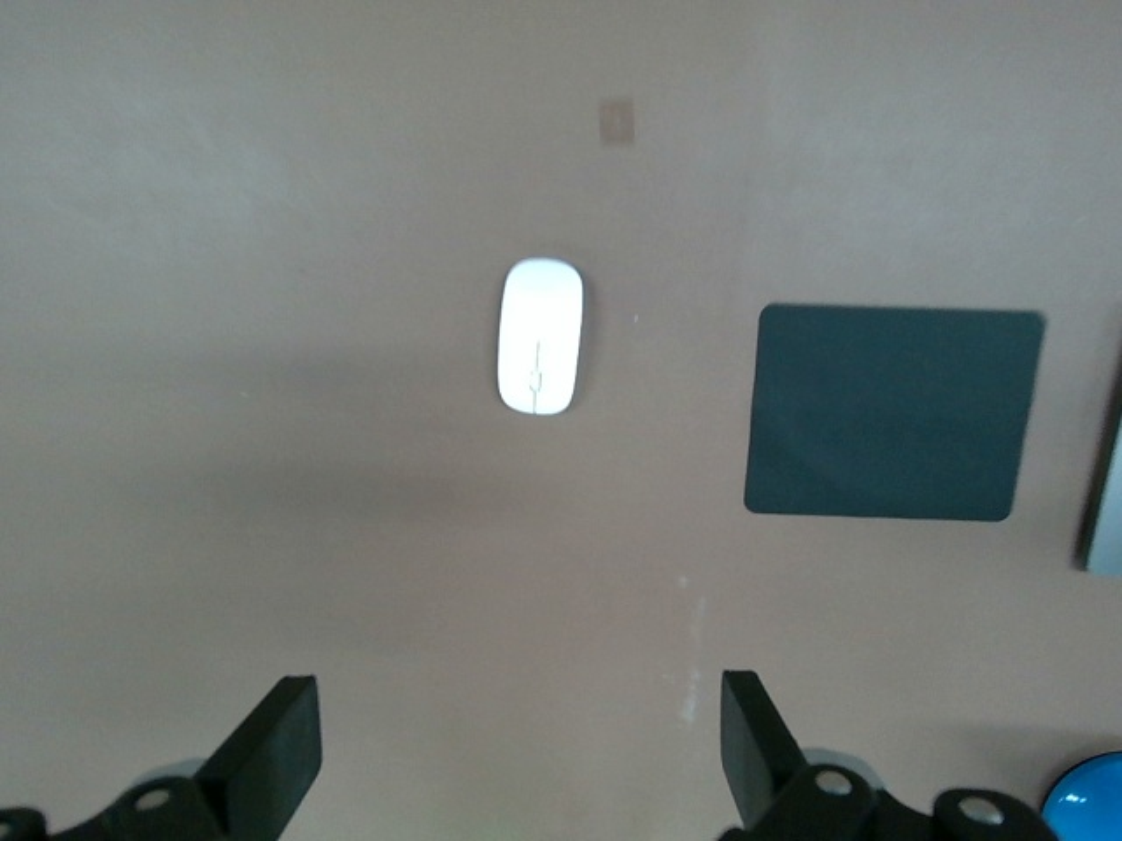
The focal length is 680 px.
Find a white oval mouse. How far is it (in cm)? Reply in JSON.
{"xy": [544, 293], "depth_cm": 49.0}
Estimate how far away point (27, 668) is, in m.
0.595
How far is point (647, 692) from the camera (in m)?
0.575
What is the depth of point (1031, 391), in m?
0.500
